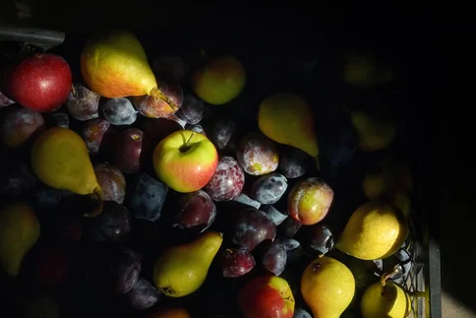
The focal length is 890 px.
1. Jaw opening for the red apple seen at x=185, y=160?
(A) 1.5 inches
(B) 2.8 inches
B
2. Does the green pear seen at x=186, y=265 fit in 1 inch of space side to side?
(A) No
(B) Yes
A
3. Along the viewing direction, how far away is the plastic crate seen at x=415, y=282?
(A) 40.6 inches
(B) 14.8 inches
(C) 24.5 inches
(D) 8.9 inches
A
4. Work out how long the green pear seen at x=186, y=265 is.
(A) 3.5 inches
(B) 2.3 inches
A
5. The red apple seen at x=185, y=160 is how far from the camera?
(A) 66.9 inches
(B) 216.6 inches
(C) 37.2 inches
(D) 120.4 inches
C
